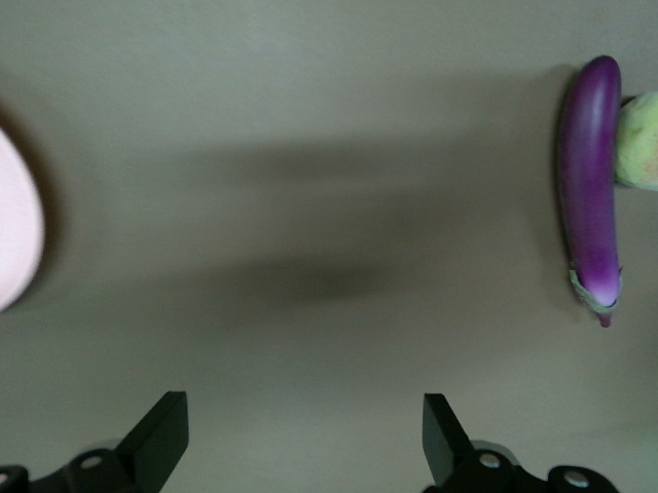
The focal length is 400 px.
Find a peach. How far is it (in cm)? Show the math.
Location: (640, 139)
Endpoints: (635, 97), (635, 187)
Apparent size = 187 - 97 = 90 px
True size: about 6.9 cm
Distance = focal length * true size / apparent size = 400 * 6.9 / 90 = 30.7 cm
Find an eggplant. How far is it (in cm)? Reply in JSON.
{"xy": [591, 185], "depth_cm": 31.2}
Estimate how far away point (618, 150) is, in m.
0.31
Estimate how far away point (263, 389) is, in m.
0.38
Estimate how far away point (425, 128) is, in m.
0.31
